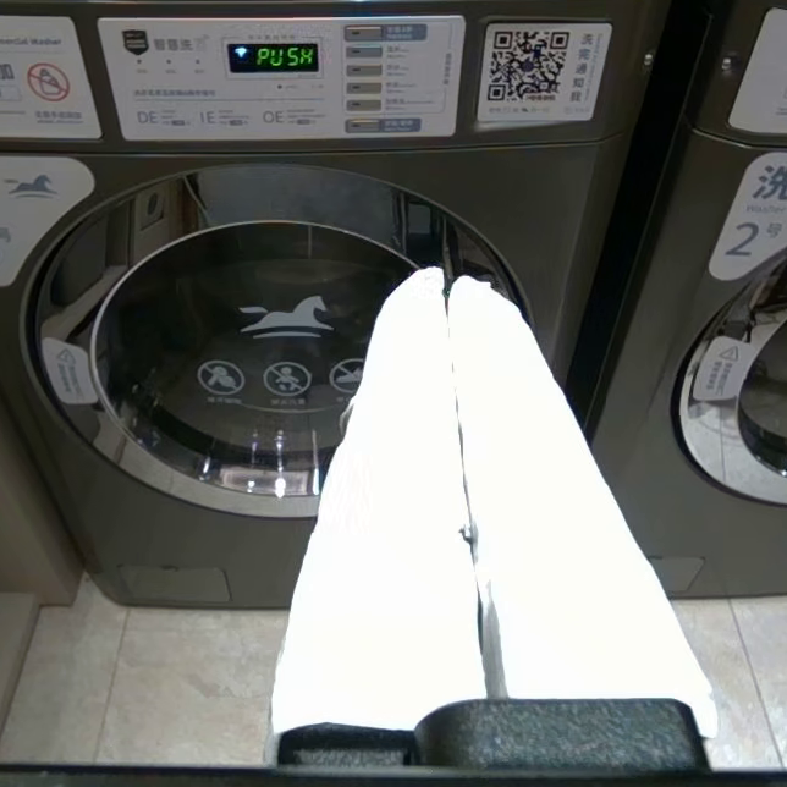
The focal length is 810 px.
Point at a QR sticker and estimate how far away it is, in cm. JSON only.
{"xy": [543, 55], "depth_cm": 65.2}
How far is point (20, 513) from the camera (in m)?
1.12
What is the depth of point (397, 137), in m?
0.69
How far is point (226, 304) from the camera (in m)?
0.85
